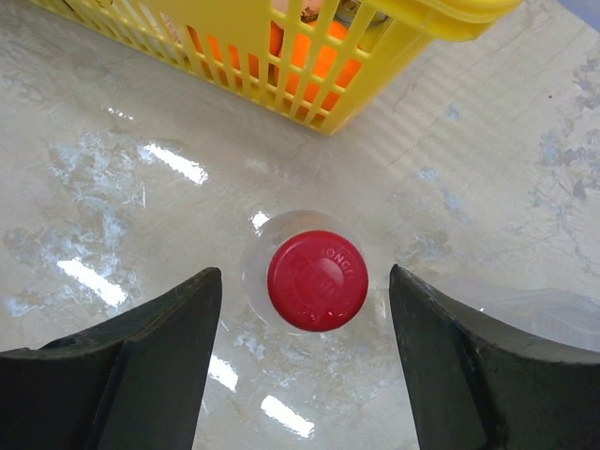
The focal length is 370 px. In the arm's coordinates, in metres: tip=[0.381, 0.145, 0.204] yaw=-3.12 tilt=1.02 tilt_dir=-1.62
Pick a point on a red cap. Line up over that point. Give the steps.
Red cap: pixel (317, 279)
Spot straight below the gripper: (303, 274)
Gap right in the picture ≈ 0.001 m
Gap up in the picture ≈ -0.002 m
Picture right, in the arm's axes = (cos(yaw), sin(yaw)) = (cos(-3.12), sin(-3.12)) = (-1.000, -0.022)
Picture up, in the arm's axes = (-sin(yaw), cos(yaw)) = (0.022, -1.000)
Move = gap right · picture right + gap up · picture up = 0.001 · (-1.000, -0.022) + (-0.002) · (0.022, -1.000) = (-0.001, 0.002) m
Goal = tip + move = (0.381, 0.145) + (-0.001, 0.002) = (0.380, 0.147) m
Distance to move = √((-0.001)² + 0.002²) = 0.002 m
Lined up to begin with (within 0.02 m)? 0.002 < 0.02, so yes
